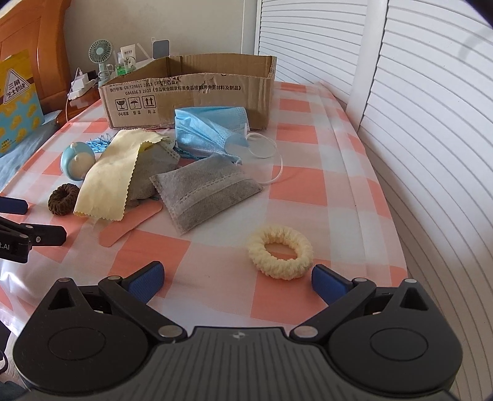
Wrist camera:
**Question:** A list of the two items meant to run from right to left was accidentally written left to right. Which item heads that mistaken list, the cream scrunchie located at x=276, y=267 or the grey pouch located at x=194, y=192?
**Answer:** the grey pouch

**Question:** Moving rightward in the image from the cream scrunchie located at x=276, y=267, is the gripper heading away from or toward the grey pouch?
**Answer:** away from

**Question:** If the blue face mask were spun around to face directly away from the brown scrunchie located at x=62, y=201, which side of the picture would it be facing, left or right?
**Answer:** right

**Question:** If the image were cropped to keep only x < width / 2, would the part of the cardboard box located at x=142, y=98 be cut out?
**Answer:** no

